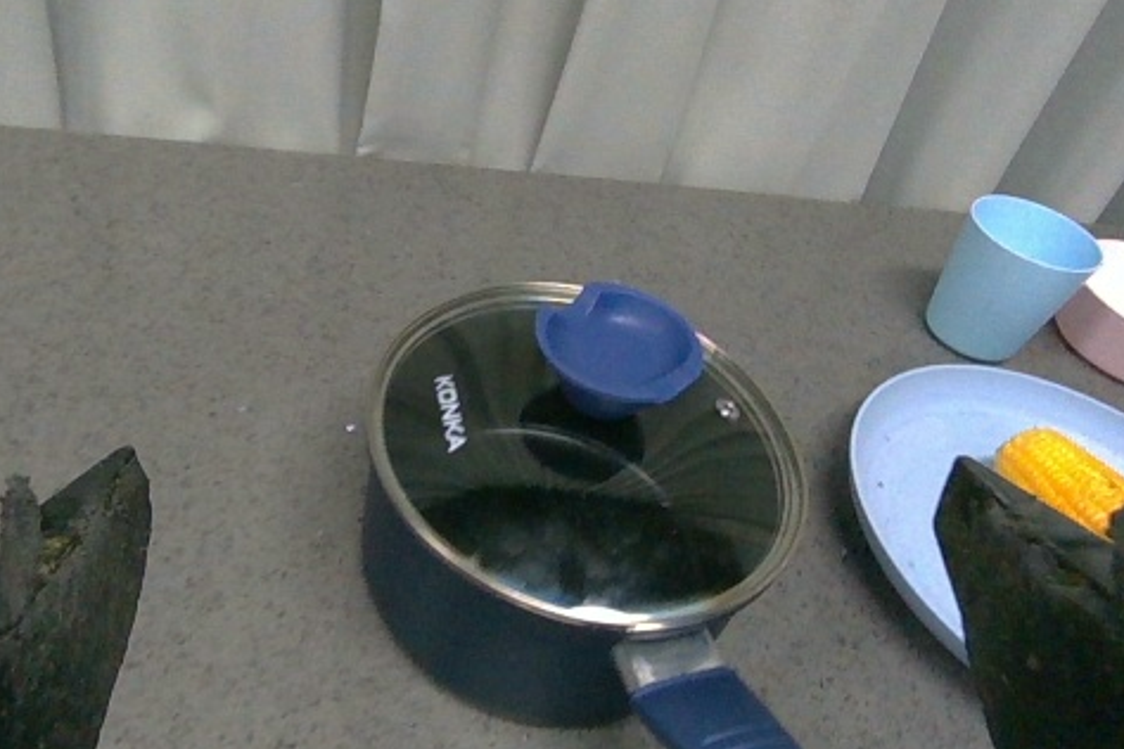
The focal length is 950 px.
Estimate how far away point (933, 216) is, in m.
0.729
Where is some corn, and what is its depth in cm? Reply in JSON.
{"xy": [1044, 463], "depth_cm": 46.2}
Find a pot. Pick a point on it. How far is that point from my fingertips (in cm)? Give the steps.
Where the fingertips would meet: pixel (545, 485), depth ≈ 10.2 cm
Pot: pixel (563, 553), depth ≈ 31.9 cm
Ahead = object depth − fingertip depth = 31.9 − 10.2 = 21.7 cm
Right of the fingertips ≈ 2.8 cm
Down from the fingertips ≈ 6.2 cm
Distance = √(ahead² + right² + down²) = √(21.7² + 2.8² + 6.2²) = 22.7 cm
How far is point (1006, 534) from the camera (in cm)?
8.7
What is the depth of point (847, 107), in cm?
67.6
